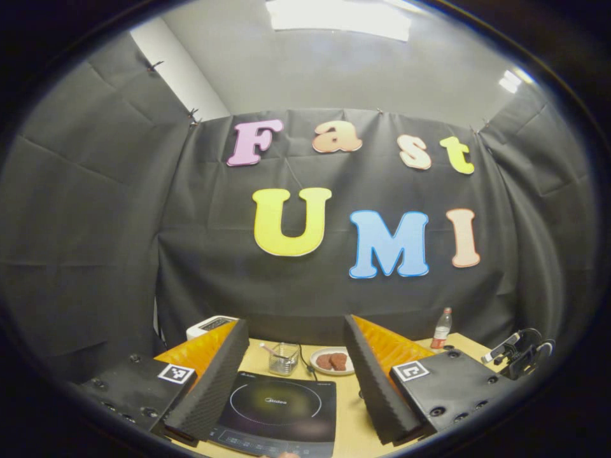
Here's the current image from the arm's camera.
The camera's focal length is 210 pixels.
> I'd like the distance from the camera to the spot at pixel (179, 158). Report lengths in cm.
About 103.1 centimeters.
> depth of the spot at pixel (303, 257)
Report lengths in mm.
873 millimeters, roughly.
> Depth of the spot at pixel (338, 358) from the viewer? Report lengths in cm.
It's 62.4 centimeters away.
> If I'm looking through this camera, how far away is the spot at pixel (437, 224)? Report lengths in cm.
The spot at pixel (437, 224) sits about 84.7 centimeters away.
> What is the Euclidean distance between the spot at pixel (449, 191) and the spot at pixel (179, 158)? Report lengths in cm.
That's roughly 159.7 centimeters.
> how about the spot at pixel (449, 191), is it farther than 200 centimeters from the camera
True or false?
false
